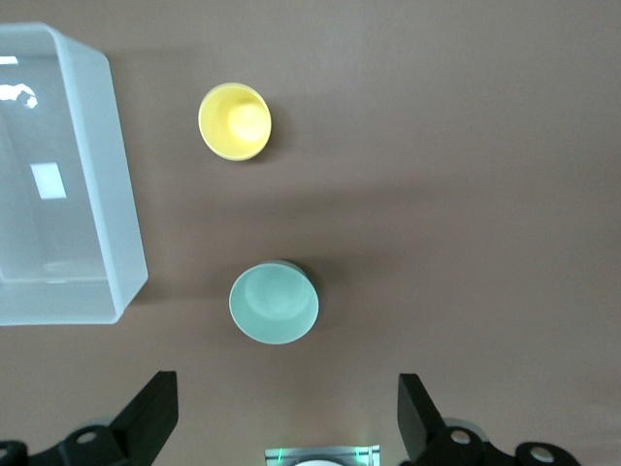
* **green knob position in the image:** No green knob visible.
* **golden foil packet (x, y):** Not in this picture.
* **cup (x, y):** x=234, y=121
